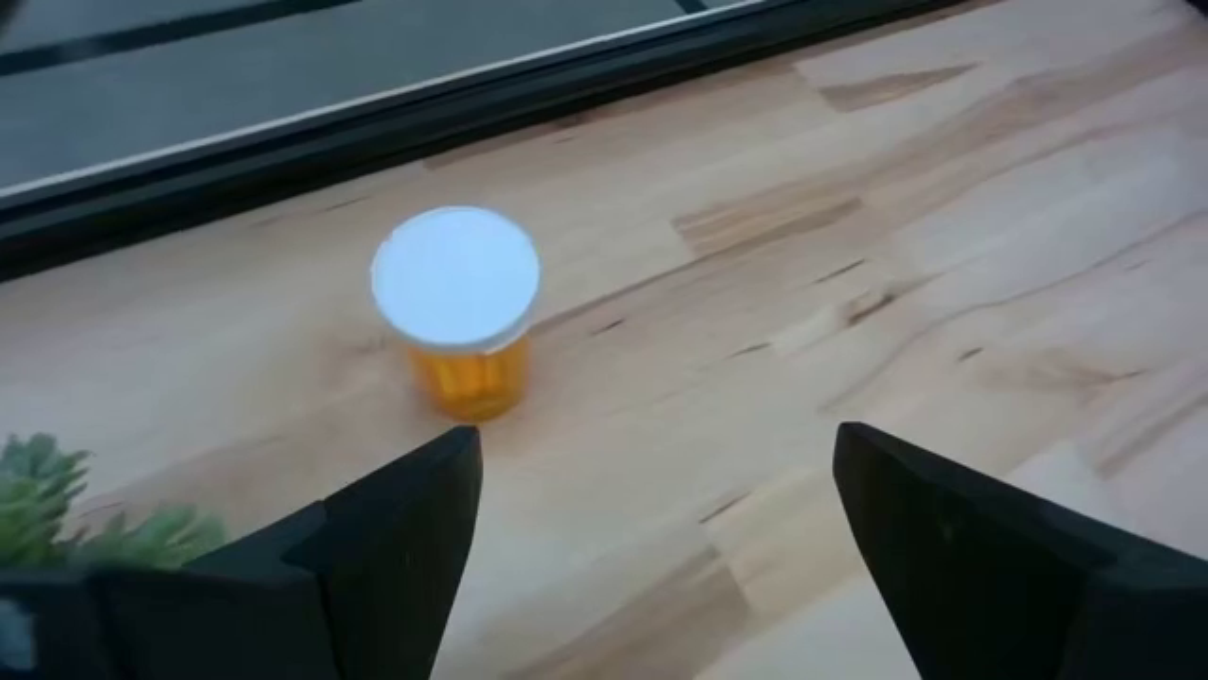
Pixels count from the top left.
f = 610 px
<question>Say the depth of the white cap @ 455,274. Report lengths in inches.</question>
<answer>Maybe 6.6 inches.</answer>
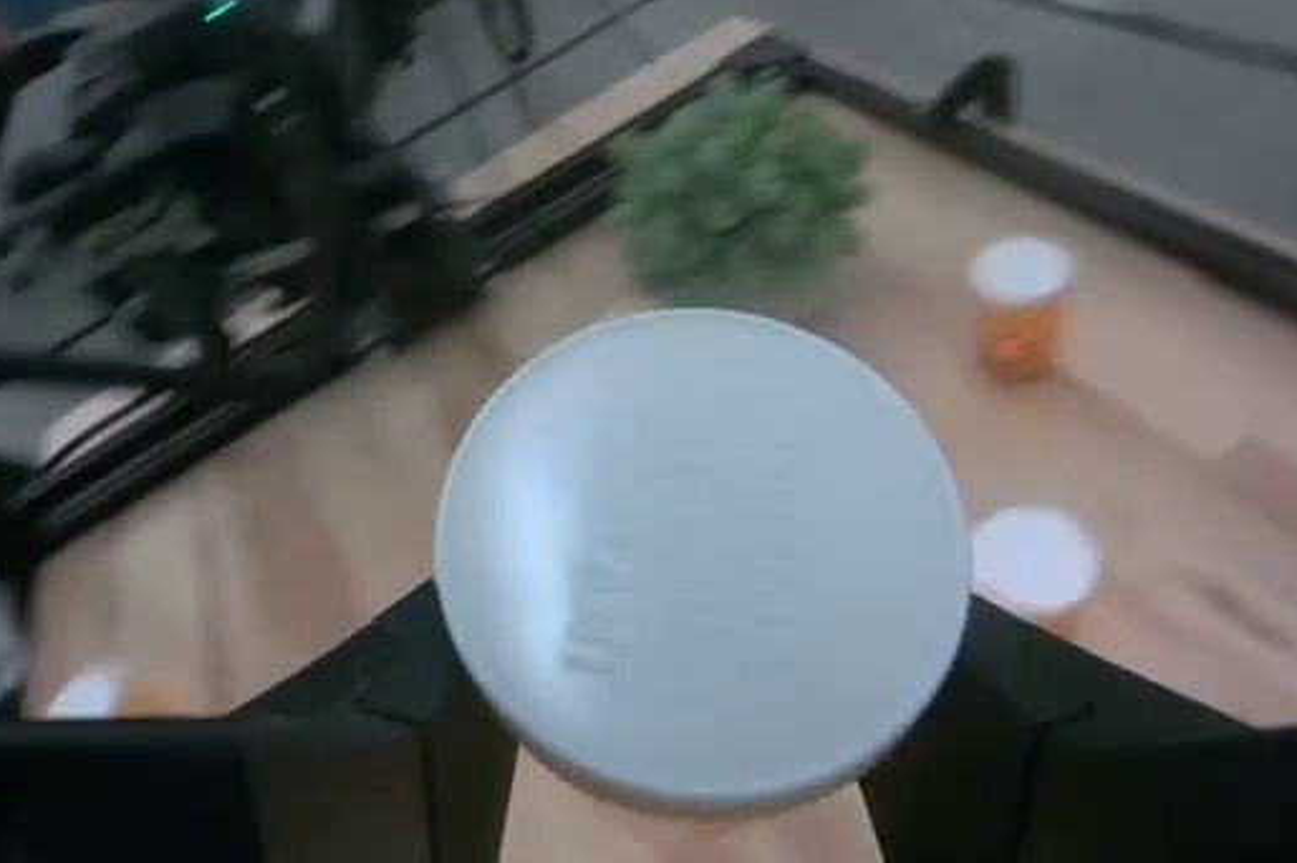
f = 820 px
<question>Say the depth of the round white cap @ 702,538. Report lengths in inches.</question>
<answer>Maybe 2.8 inches.</answer>
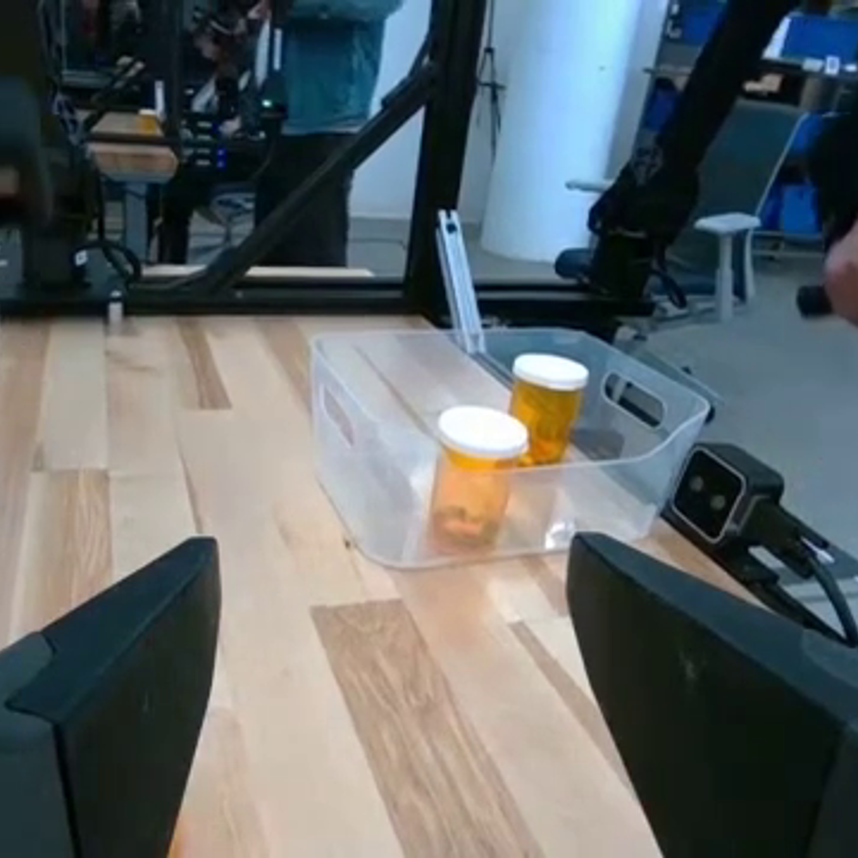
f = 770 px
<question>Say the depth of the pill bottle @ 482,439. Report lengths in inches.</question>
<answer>Maybe 15.1 inches.</answer>
